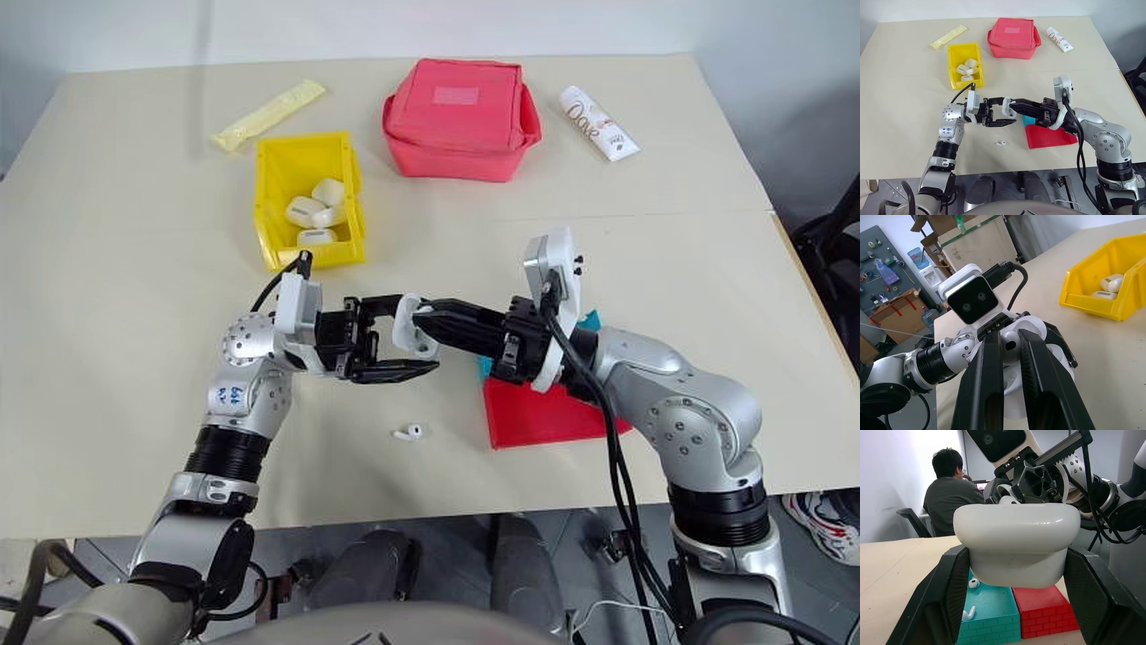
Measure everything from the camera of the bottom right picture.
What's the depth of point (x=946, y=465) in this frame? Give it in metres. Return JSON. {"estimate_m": 1.028}
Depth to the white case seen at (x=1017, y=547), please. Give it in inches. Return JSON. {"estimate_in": 3.1}
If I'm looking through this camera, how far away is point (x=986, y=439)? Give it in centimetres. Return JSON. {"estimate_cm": 15.9}
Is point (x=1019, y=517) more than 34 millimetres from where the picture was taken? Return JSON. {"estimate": true}
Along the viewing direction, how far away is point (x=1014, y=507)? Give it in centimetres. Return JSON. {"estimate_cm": 8.0}
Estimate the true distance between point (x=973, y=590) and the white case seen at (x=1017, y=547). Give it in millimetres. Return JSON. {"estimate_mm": 264}
